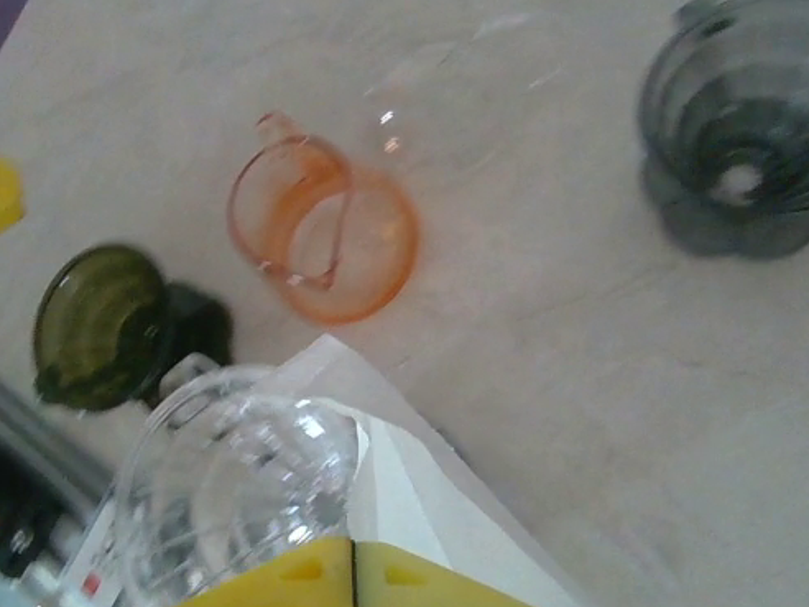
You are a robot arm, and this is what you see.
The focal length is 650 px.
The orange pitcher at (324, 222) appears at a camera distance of 43.9 cm.
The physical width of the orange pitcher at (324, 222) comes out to 10.0 cm.
